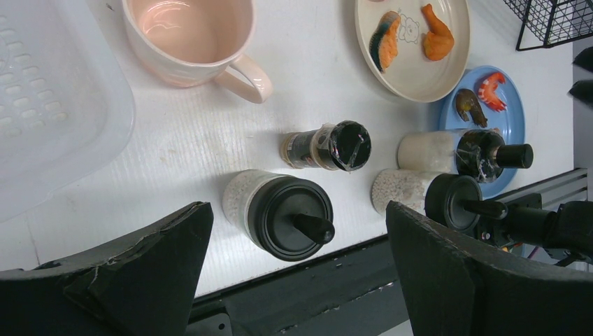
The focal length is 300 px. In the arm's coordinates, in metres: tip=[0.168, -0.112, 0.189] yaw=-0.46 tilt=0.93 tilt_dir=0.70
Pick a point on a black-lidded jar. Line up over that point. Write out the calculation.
Black-lidded jar: pixel (277, 204)
Going straight down, the gripper lands at: (218, 181)
Gap right in the picture ≈ 0.015 m
Gap up in the picture ≈ -0.008 m
Picture right, in the arm's axes = (cos(yaw), sin(yaw)) = (cos(-0.46), sin(-0.46)) = (0.896, -0.444)
Picture up, in the arm's axes = (-sin(yaw), cos(yaw)) = (0.444, 0.896)
Move = gap right · picture right + gap up · picture up = 0.015 · (0.896, -0.444) + (-0.008) · (0.444, 0.896) = (0.010, -0.014) m
Goal = tip + move = (0.168, -0.112) + (0.010, -0.014) = (0.178, -0.126) m
Distance to move = √(0.010² + (-0.014)²) = 0.017 m
Lined up before moving (within 0.02 m)? 0.017 < 0.02, so yes
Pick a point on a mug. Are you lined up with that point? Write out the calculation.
Mug: pixel (190, 35)
Going straight down, the gripper lands at: (218, 181)
Gap right in the picture ≈ -0.027 m
Gap up in the picture ≈ 0.137 m
Picture right, in the arm's axes = (cos(yaw), sin(yaw)) = (cos(-0.46), sin(-0.46)) = (0.896, -0.444)
Picture up, in the arm's axes = (-sin(yaw), cos(yaw)) = (0.444, 0.896)
Move = gap right · picture right + gap up · picture up = -0.027 · (0.896, -0.444) + 0.137 · (0.444, 0.896) = (0.037, 0.135) m
Goal = tip + move = (0.168, -0.112) + (0.037, 0.135) = (0.205, 0.023) m
Distance to move = √(0.037² + 0.135²) = 0.140 m
Lined up (within 0.02 m)? 0.140 ≥ 0.02, so no
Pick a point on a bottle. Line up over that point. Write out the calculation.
Bottle: pixel (463, 152)
Going straight down, the gripper lands at: (218, 181)
Gap right in the picture ≈ 0.243 m
Gap up in the picture ≈ 0.030 m
Picture right, in the arm's axes = (cos(yaw), sin(yaw)) = (cos(-0.46), sin(-0.46)) = (0.896, -0.444)
Picture up, in the arm's axes = (-sin(yaw), cos(yaw)) = (0.444, 0.896)
Move = gap right · picture right + gap up · picture up = 0.243 · (0.896, -0.444) + 0.030 · (0.444, 0.896) = (0.231, -0.081) m
Goal = tip + move = (0.168, -0.112) + (0.231, -0.081) = (0.399, -0.193) m
Distance to move = √(0.231² + (-0.081)²) = 0.245 m
Lined up before moving (within 0.02 m)? 0.245 ≥ 0.02, so no
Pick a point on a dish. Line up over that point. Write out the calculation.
Dish: pixel (421, 80)
Going straight down, the gripper lands at: (218, 181)
Gap right in the picture ≈ 0.275 m
Gap up in the picture ≈ 0.130 m
Picture right, in the arm's axes = (cos(yaw), sin(yaw)) = (cos(-0.46), sin(-0.46)) = (0.896, -0.444)
Picture up, in the arm's axes = (-sin(yaw), cos(yaw)) = (0.444, 0.896)
Move = gap right · picture right + gap up · picture up = 0.275 · (0.896, -0.444) + 0.130 · (0.444, 0.896) = (0.304, -0.006) m
Goal = tip + move = (0.168, -0.112) + (0.304, -0.006) = (0.472, -0.118) m
Distance to move = √(0.304² + (-0.006)²) = 0.304 m
Lined up before moving (within 0.02 m)? 0.304 ≥ 0.02, so no
